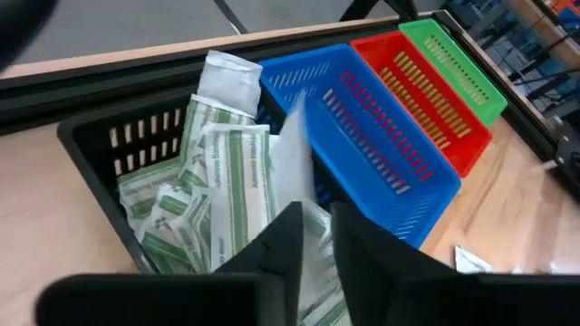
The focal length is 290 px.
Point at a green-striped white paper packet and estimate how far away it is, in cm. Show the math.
Position in the image: (242, 207)
Edge pixels: (214, 196), (271, 193)
Size in the image = √((271 - 214)² + (196 - 193)²) = 57 px
True size ≈ 2.9 cm
Depth = focal length × true size / size in the image = 290 × 2.9 / 57 = 14.8 cm
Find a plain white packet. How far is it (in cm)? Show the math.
Position in the image: (230, 73)
Edge pixels: (202, 71), (260, 92)
Size in the image = √((260 - 202)² + (92 - 71)²) = 62 px
True size ≈ 3.7 cm
Depth = focal length × true size / size in the image = 290 × 3.7 / 62 = 17.3 cm
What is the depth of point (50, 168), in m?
0.158
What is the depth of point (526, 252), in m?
0.336
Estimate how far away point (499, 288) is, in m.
0.035
